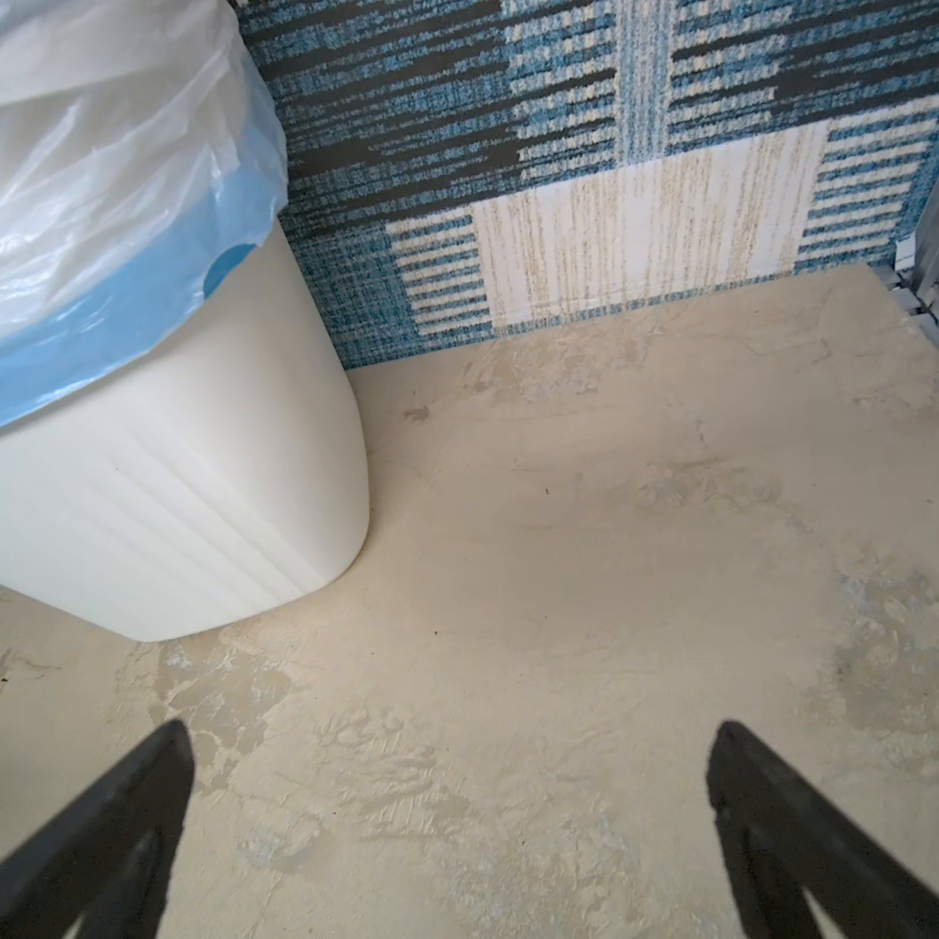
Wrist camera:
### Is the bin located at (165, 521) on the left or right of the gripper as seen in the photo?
To center on the bin located at (165, 521), the arm must translate left.

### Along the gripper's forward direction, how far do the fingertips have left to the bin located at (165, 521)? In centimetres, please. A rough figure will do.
Only counting the approach direction, the bin located at (165, 521) is forward of the fingertip plane by 16 centimeters.

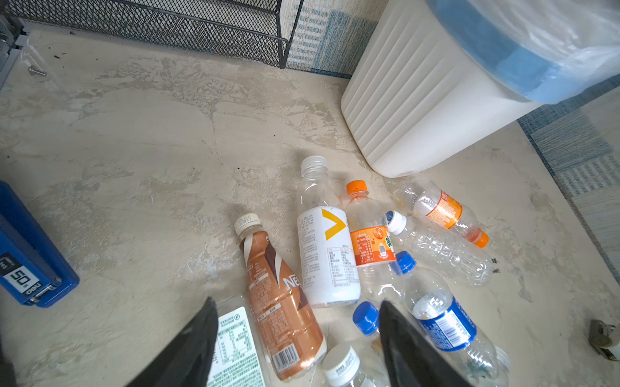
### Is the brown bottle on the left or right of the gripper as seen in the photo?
To center on the brown bottle, the arm must translate left.

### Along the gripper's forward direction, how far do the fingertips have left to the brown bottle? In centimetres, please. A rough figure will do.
Only counting the approach direction, the brown bottle is forward of the fingertip plane by 9 centimeters.

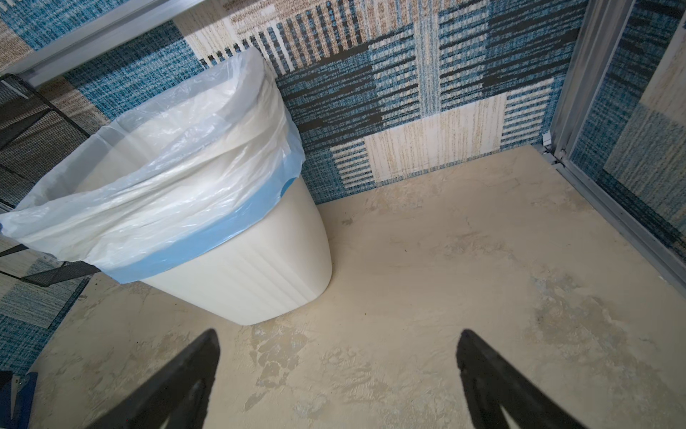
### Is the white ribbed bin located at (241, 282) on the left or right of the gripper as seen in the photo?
To center on the white ribbed bin located at (241, 282), the arm must translate left.

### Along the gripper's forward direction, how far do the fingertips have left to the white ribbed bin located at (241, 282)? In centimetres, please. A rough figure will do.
Only counting the approach direction, the white ribbed bin located at (241, 282) is forward of the fingertip plane by 17 centimeters.

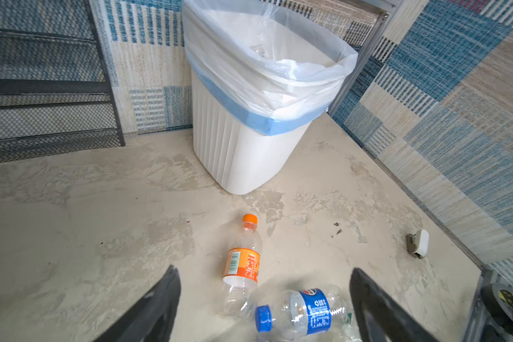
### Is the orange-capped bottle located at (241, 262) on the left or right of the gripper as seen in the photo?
To center on the orange-capped bottle located at (241, 262), the arm must translate left.

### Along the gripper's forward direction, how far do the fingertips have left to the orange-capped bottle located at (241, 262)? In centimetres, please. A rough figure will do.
Only counting the approach direction, the orange-capped bottle located at (241, 262) is forward of the fingertip plane by 15 centimeters.

